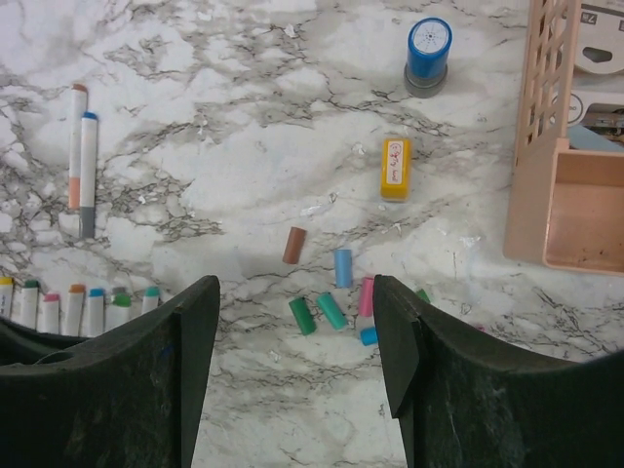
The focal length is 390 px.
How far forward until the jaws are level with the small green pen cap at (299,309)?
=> 7.7 centimeters or so.
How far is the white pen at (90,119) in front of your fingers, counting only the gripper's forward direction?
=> That'd be 24.5 centimeters.
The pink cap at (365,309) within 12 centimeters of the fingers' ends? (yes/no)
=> no
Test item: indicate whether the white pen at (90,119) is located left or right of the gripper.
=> I'd say left.
